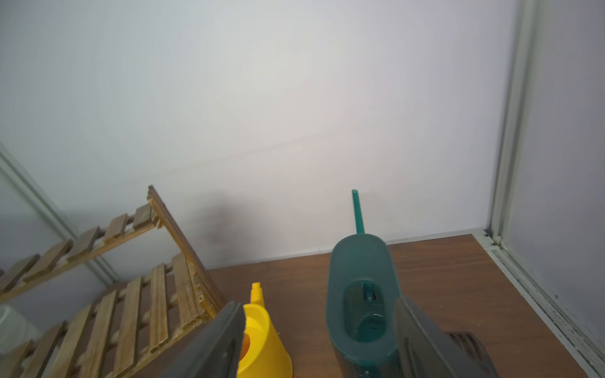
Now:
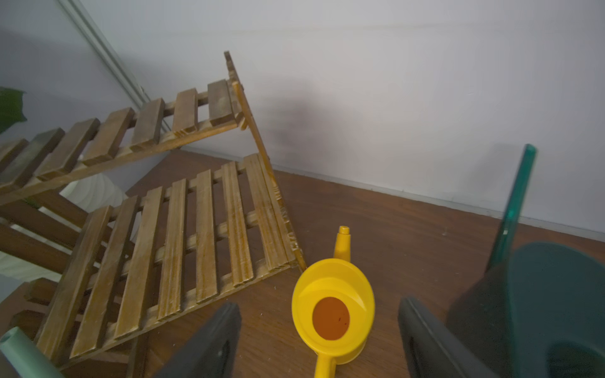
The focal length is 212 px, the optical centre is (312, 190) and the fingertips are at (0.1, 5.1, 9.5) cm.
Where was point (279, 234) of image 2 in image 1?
[193, 300]
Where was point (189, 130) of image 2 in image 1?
[116, 237]
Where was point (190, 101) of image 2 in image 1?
[120, 221]
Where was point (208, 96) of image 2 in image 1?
[135, 215]
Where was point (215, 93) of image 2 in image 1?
[140, 212]
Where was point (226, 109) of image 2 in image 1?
[146, 217]
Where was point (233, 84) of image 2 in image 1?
[149, 200]
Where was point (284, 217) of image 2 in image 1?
[197, 283]
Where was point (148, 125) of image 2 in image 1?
[84, 243]
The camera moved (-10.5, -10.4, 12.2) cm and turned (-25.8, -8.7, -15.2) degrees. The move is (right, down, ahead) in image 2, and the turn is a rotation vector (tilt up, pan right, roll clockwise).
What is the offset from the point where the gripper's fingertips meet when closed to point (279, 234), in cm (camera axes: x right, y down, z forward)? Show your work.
Match in image 1: (193, 300)
Lens distortion: small, but non-square pixels can throw off triangulation
Depth by eye: about 26.9 cm
Right of the camera: about -4.3 cm
Down from the camera: about 5.3 cm
From the fingertips = (right, down, depth) - fingertips = (-4.3, 5.3, 26.9) - (0.1, 5.1, 9.5) = (-4.4, 0.2, 17.4) cm
Between the fingers? no
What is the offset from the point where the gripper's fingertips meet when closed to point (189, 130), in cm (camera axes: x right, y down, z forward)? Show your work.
Match in image 1: (116, 237)
Lens distortion: small, but non-square pixels can throw off triangulation
Depth by eye: about 21.9 cm
Right of the camera: about -12.8 cm
Down from the camera: about -5.8 cm
From the fingertips = (right, down, depth) - fingertips = (-12.8, -5.8, 21.9) - (0.1, 5.1, 9.5) = (-12.9, -10.9, 12.4) cm
Between the fingers? no
